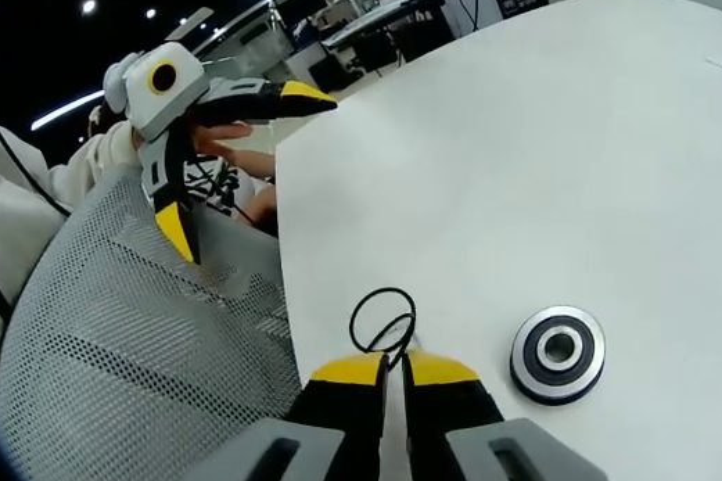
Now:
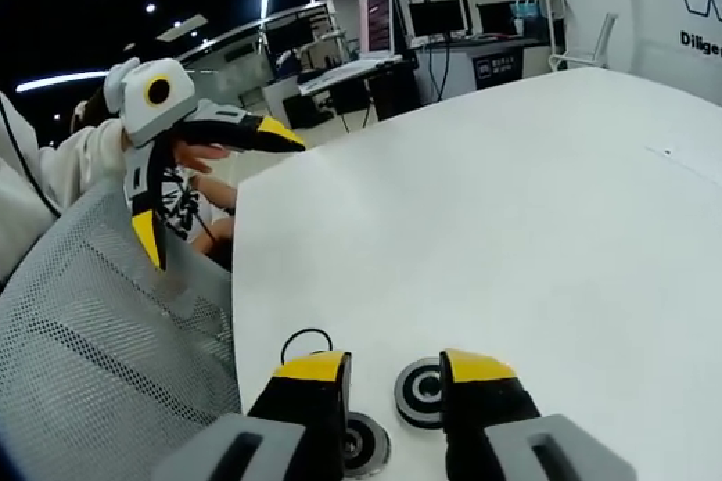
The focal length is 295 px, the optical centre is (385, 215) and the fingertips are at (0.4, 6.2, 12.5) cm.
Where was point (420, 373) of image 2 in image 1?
[547, 328]
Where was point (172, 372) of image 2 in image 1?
[220, 366]
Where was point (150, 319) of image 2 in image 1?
[192, 311]
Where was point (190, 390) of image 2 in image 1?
[242, 382]
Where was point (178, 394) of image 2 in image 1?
[228, 392]
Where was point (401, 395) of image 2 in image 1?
[520, 360]
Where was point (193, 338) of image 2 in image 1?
[246, 321]
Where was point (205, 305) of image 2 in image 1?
[260, 282]
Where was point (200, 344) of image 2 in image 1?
[255, 325]
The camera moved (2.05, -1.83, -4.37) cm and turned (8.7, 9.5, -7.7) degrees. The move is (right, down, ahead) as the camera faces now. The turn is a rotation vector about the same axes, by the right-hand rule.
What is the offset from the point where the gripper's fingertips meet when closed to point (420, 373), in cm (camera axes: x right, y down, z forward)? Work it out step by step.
In image 1: (547, 328)
Lens distortion: too large to triangulate
Depth by eye: about 15.2 cm
Right of the camera: about 2.0 cm
Down from the camera: about 9.1 cm
Offset = (right, down, depth) - fingertips = (2.0, 9.1, 15.2) - (0.4, 6.2, 12.5) = (1.6, 2.9, 2.7) cm
Between the fingers? no
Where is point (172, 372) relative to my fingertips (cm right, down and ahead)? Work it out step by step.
In image 1: (220, 366)
Lens distortion: too large to triangulate
Depth by eye: about 16.6 cm
Right of the camera: about -17.2 cm
Down from the camera: about 12.7 cm
Offset = (right, down, depth) - fingertips = (-17.2, 12.7, 16.6) - (0.4, 6.2, 12.5) = (-17.6, 6.5, 4.1) cm
Between the fingers? no
